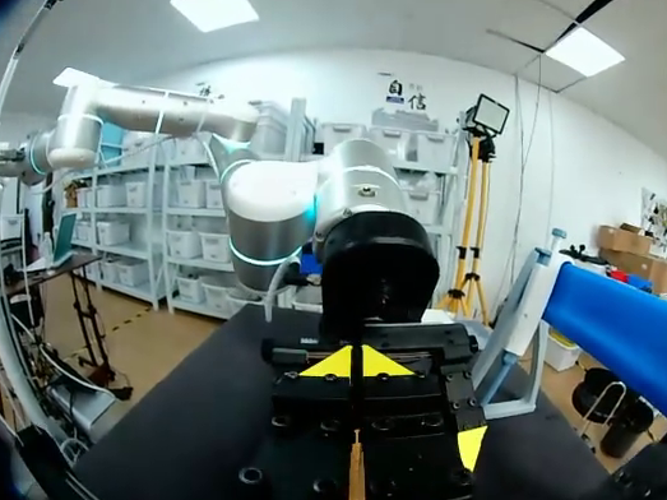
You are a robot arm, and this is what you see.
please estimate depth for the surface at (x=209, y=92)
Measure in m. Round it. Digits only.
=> 2.3
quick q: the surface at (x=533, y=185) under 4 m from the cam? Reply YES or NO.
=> YES
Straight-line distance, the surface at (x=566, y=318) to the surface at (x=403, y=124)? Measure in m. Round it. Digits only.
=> 2.3
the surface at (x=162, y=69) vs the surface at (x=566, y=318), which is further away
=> surface at (x=162, y=69)
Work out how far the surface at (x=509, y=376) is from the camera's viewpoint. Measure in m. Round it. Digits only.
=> 0.4
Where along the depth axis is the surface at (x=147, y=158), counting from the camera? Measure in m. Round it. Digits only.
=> 2.1
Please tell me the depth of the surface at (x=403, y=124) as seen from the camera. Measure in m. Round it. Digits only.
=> 2.1
